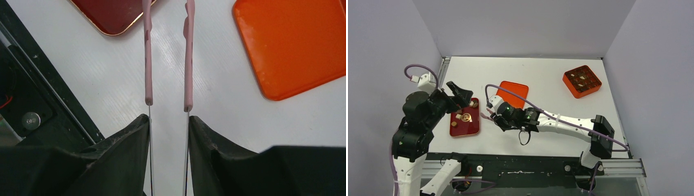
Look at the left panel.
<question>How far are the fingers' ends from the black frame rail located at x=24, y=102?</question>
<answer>approximately 27.7 centimetres</answer>
